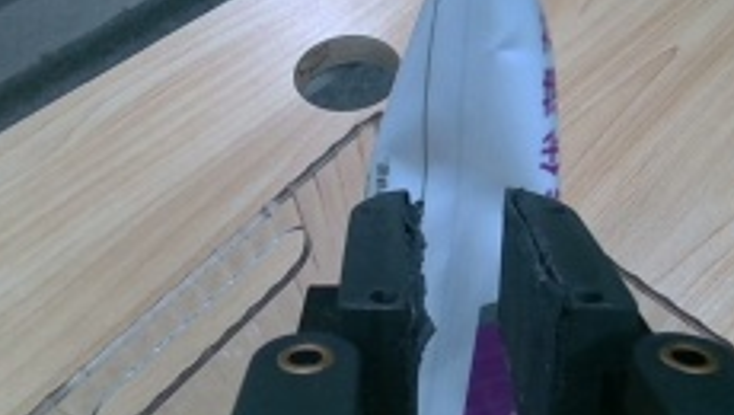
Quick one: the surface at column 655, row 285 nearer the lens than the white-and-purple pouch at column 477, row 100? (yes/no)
no
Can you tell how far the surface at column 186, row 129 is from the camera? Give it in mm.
304 mm, roughly.
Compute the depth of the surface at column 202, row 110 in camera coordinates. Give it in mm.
That's 310 mm.
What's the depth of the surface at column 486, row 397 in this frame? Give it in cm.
The surface at column 486, row 397 sits about 9.6 cm away.
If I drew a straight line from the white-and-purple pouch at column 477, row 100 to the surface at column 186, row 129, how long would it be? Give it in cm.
24.0 cm
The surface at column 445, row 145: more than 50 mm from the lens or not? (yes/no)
yes
